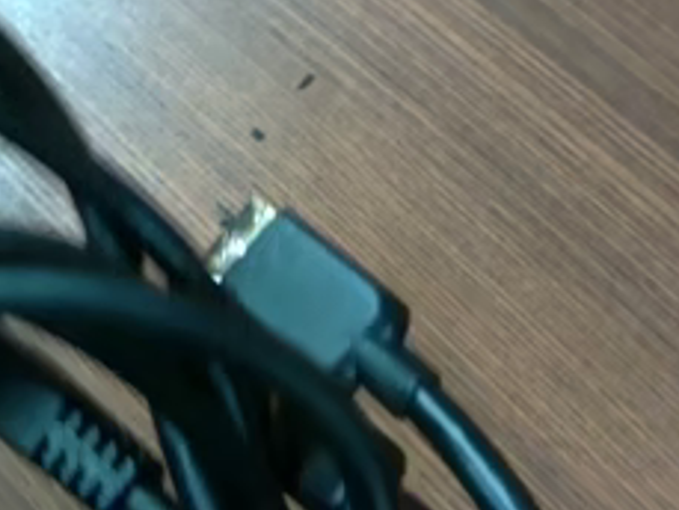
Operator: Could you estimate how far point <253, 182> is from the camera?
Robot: Somewhere near 32.0 cm.
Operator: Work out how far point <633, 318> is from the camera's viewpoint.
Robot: Maybe 31.6 cm.
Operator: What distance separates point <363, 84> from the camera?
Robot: 33.0 cm from the camera.
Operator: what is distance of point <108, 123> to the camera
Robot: Looks like 32.3 cm.
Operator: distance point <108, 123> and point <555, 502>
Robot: Roughly 18.3 cm in a straight line.
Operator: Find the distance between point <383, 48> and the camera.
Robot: The depth is 33.3 cm.
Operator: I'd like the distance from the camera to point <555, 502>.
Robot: The depth is 30.2 cm.
